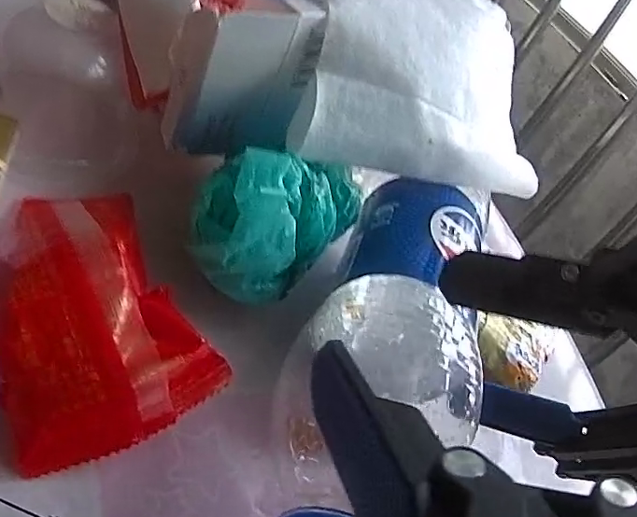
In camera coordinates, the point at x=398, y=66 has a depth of 0.214 m.
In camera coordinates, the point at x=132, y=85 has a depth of 0.209 m.
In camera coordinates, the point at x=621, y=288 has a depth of 0.147 m.
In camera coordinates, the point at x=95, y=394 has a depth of 0.143 m.
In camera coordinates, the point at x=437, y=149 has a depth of 0.237 m.
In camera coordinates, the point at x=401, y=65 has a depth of 0.215 m.
